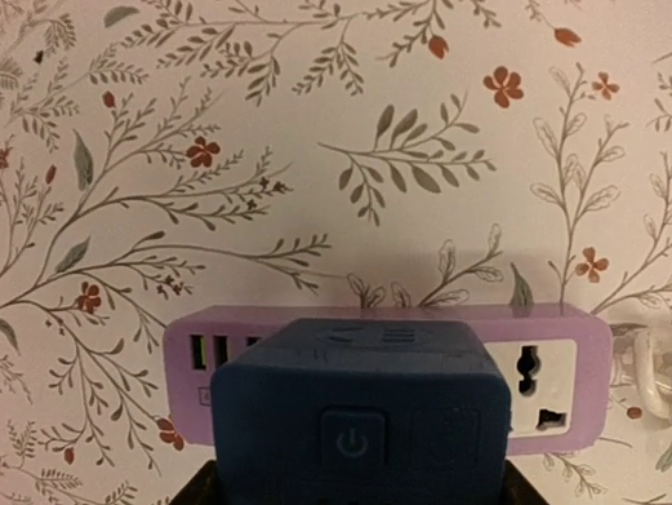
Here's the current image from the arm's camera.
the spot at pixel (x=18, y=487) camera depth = 207 mm
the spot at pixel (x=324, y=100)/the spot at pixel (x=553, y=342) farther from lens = The spot at pixel (x=324, y=100)
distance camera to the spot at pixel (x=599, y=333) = 124 mm
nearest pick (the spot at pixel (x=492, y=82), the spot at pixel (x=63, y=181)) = The spot at pixel (x=492, y=82)
